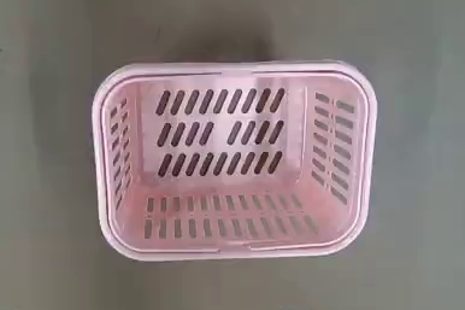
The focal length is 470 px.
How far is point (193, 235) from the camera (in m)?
0.512
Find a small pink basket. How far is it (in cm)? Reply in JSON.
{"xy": [240, 161], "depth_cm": 61.7}
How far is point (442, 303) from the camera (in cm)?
67.8
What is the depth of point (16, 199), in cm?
62.6
